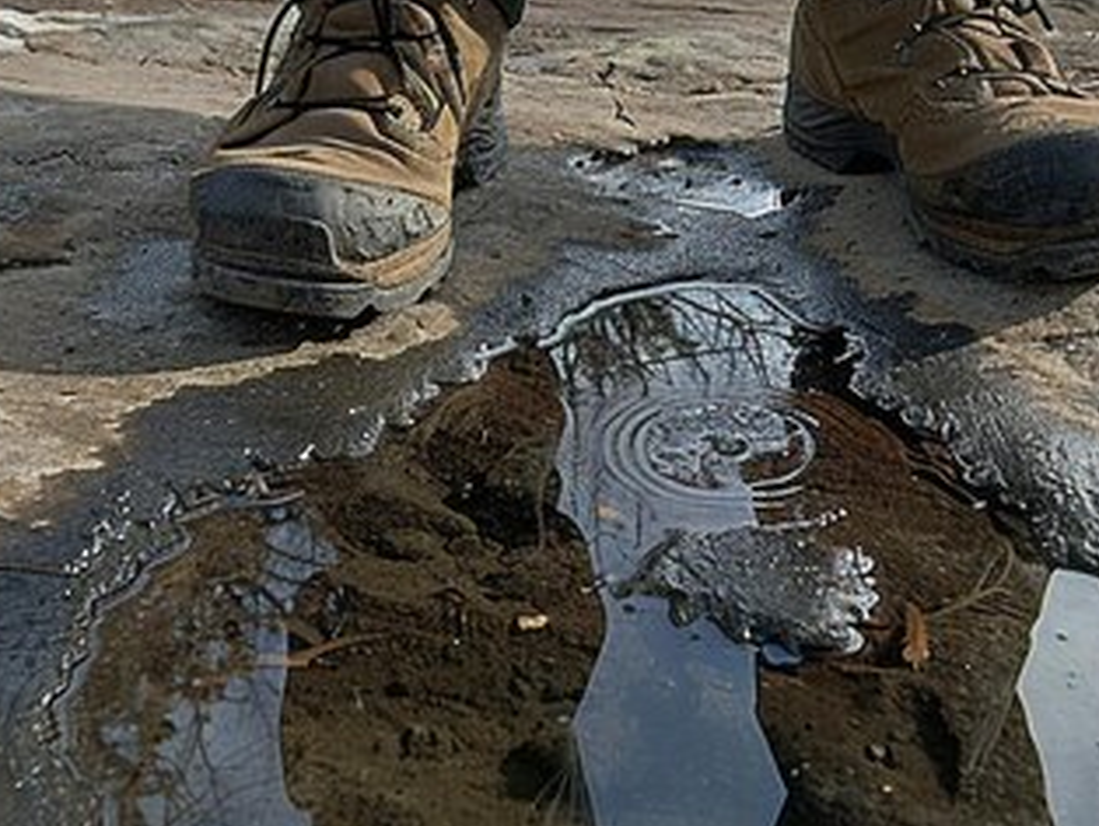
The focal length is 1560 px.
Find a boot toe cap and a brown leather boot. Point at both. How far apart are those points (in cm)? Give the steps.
Boot toe cap: at (309, 218), depth ≈ 59.9 cm
Brown leather boot: at (355, 141), depth ≈ 65.6 cm
Gap in the image plane ≈ 3.8 cm
Depth gap = 65.6 − 59.9 = 5.7 cm
Straight-line distance = √(gap in the image plane² + depth gap²) = √(3.8² + 5.7²) = 6.9 cm
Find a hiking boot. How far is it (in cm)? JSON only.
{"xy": [971, 110], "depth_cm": 69.1}
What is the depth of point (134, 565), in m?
0.460
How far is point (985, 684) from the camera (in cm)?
41.9
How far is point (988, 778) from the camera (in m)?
0.384
